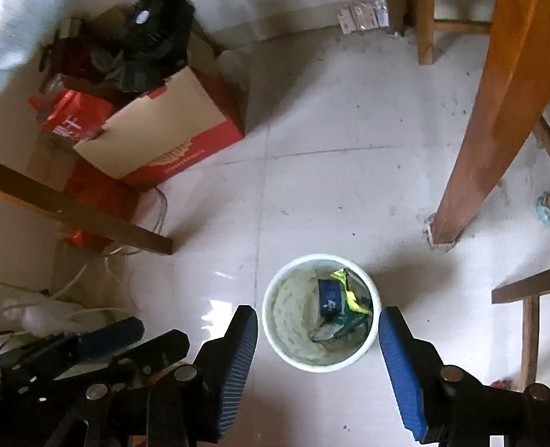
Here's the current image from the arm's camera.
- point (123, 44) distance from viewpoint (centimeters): 59.7
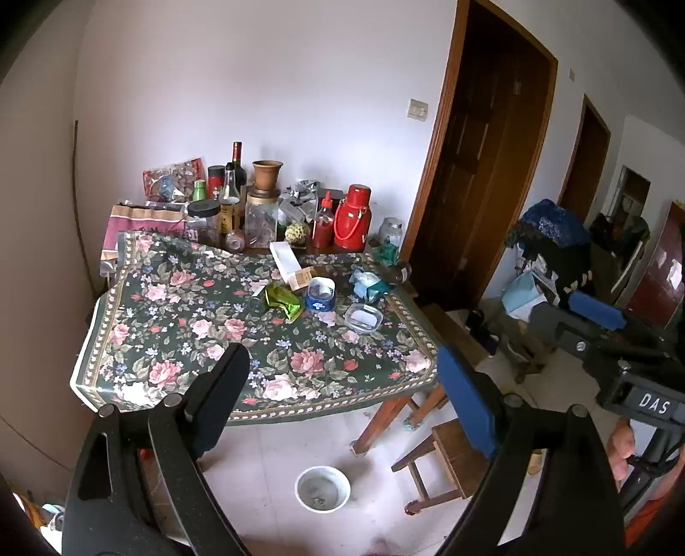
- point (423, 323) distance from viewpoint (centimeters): 56.7
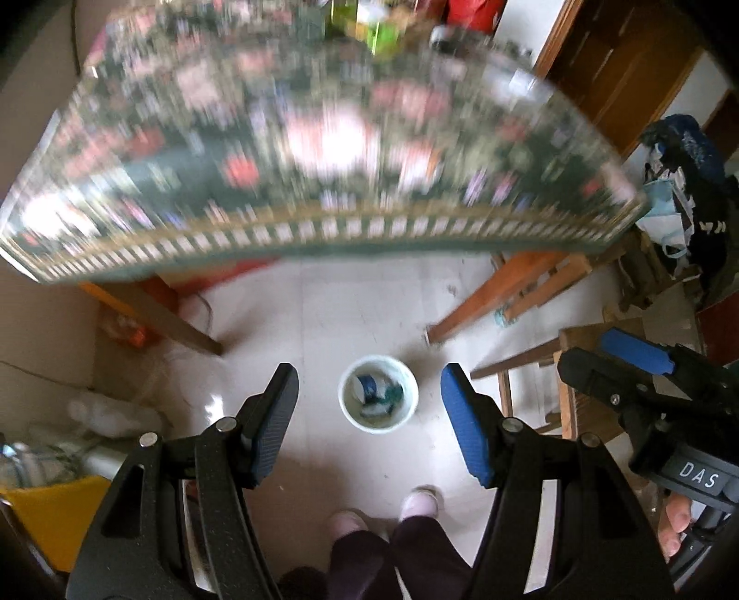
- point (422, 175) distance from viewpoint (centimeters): 15.9
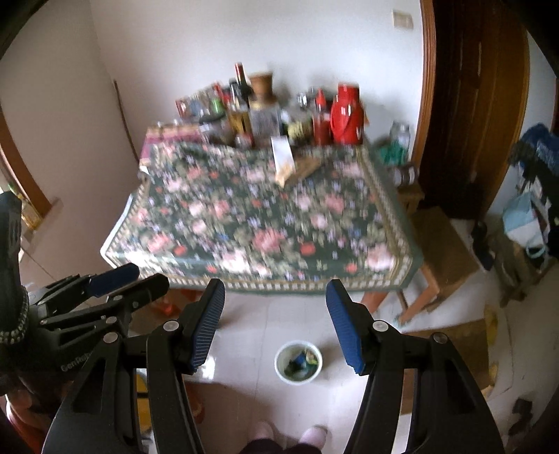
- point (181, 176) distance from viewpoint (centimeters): 61.6
